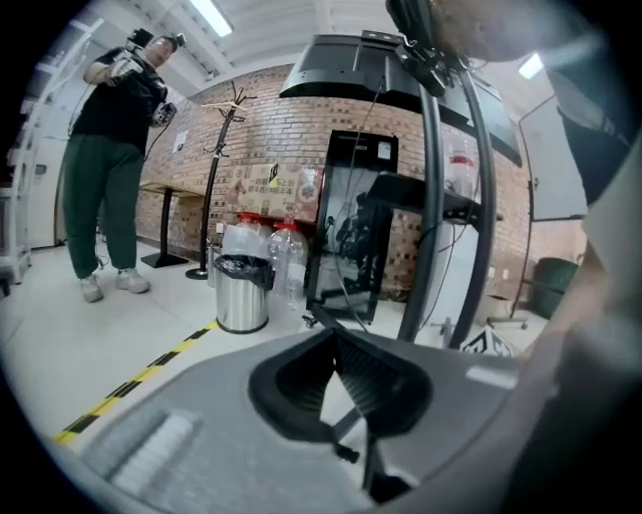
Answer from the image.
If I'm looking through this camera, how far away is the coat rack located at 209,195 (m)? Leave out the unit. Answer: 0.927
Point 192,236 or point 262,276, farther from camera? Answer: point 192,236
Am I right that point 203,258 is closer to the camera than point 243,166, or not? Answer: nope
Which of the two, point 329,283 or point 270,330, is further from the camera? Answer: point 329,283
